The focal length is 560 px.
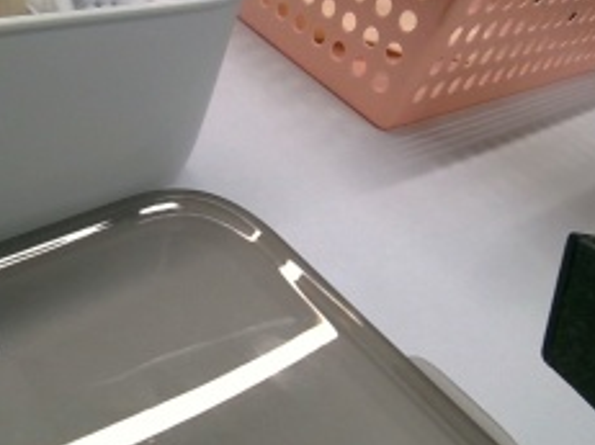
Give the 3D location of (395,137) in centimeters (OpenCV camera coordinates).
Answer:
(4.8, -4.3, 29.6)

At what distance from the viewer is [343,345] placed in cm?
17.9

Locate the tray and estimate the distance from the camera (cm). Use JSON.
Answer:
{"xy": [181, 358], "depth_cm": 15.5}

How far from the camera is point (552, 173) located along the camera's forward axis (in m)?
0.320

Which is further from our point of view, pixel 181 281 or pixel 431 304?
pixel 431 304

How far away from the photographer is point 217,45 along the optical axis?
174mm

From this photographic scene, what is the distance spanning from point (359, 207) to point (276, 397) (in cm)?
10.6

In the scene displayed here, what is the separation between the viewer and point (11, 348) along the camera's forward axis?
138 millimetres

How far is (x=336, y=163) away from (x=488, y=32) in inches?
4.08

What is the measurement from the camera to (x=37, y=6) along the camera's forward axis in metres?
0.165

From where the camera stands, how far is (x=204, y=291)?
175 millimetres

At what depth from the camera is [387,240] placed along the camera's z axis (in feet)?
0.758

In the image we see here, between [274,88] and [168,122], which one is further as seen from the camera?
[274,88]

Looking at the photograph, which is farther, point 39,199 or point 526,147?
point 526,147

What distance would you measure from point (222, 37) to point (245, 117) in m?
0.092

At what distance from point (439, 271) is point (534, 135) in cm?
15.9

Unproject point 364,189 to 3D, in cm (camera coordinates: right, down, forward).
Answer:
(2.8, -1.4, 25.2)

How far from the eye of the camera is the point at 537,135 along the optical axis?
0.348 metres
